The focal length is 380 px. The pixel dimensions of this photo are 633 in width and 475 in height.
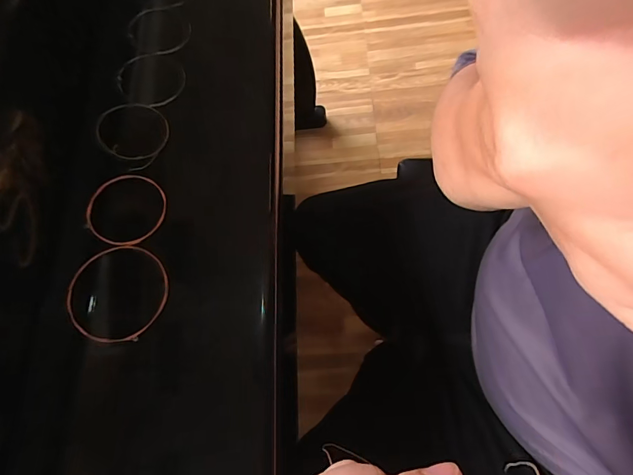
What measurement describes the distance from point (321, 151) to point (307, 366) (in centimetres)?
66.8

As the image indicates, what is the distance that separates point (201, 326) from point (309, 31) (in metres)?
1.134

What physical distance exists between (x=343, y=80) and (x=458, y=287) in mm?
1095

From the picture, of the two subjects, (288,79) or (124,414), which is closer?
(124,414)

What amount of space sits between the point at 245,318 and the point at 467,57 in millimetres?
988

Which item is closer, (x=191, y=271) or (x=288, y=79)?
(x=191, y=271)

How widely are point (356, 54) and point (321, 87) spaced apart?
19.0 cm

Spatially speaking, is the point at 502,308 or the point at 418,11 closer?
the point at 502,308

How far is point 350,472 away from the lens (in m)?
0.146

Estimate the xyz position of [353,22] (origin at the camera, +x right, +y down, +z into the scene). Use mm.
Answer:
(139, -814, 1436)

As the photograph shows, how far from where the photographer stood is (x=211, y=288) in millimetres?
1099

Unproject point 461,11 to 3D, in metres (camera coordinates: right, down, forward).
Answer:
(0.544, -0.850, 1.426)

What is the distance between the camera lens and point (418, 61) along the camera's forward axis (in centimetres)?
136.0

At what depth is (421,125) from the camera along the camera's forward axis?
1.259 meters

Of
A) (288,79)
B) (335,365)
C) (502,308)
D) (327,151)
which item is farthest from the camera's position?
(288,79)

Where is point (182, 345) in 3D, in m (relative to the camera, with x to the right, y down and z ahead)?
(-0.396, 0.317, 1.117)

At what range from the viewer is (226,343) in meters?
1.134

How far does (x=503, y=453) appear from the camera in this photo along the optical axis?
1.281 ft

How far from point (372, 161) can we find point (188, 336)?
0.783m

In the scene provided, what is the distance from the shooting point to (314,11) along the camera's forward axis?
1.455m

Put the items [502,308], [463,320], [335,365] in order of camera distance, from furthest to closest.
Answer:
[335,365]
[463,320]
[502,308]

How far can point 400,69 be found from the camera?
4.428ft

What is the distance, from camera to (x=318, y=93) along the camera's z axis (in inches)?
52.82
